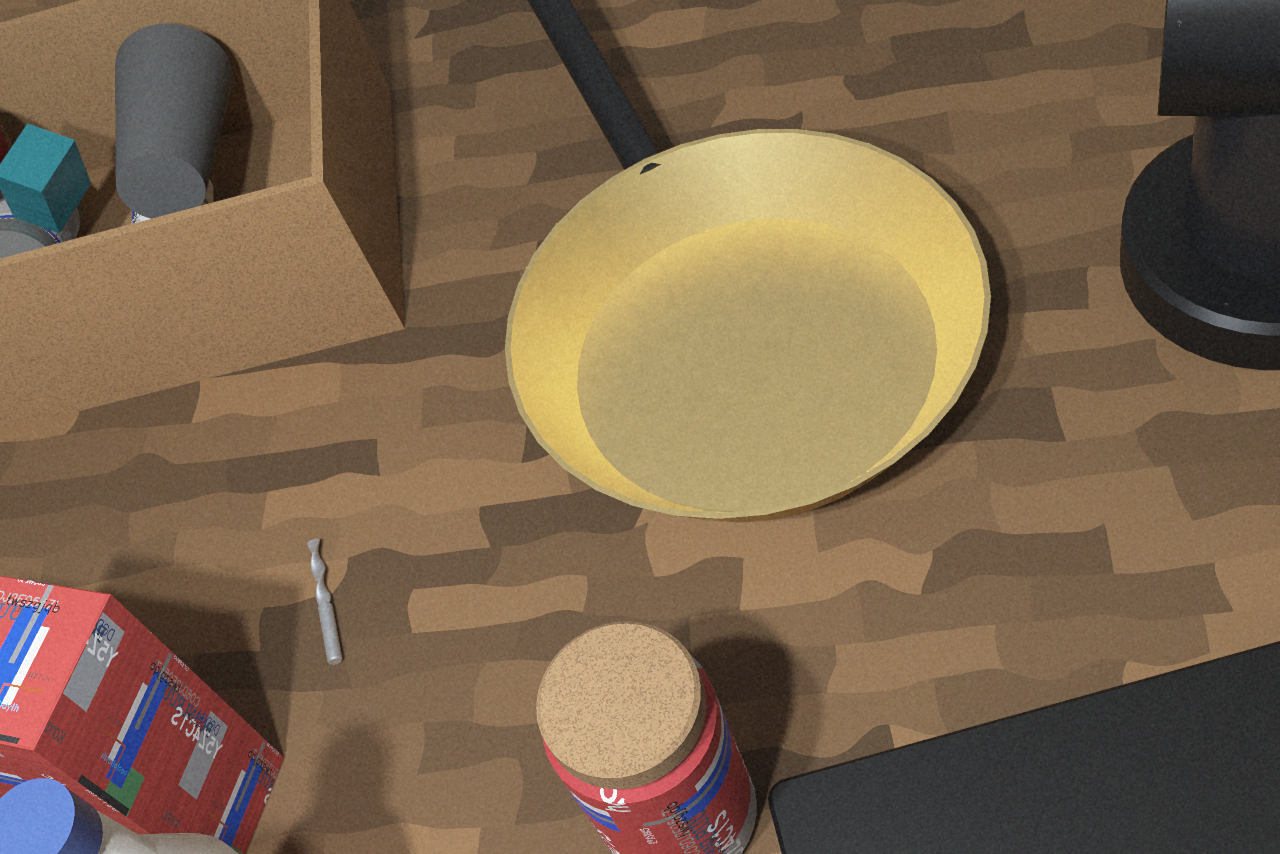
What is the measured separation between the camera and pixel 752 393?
767 mm

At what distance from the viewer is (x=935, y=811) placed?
0.621m

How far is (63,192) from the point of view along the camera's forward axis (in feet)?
2.783

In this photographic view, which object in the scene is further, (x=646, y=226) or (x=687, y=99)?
(x=687, y=99)

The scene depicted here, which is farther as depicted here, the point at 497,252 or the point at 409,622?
the point at 497,252

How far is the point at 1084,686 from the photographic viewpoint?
64.9 centimetres

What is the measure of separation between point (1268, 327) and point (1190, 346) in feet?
0.134

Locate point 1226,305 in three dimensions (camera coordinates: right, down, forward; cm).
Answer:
(27.0, -5.6, 69.9)

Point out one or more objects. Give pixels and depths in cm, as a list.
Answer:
- cup (168, 117): 83.3 cm

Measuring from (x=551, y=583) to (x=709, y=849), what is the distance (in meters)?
0.172

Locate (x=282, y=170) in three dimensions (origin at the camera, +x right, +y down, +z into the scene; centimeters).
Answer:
(-22.0, -15.8, 93.7)

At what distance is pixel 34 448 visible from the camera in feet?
2.808

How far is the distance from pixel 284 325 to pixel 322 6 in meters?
0.177

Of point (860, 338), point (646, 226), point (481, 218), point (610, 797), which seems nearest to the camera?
point (610, 797)

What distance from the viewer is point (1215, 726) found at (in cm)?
61.6

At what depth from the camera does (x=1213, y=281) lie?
70.8 cm

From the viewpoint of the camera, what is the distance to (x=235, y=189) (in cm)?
93.6

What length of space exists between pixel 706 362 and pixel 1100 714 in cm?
26.7
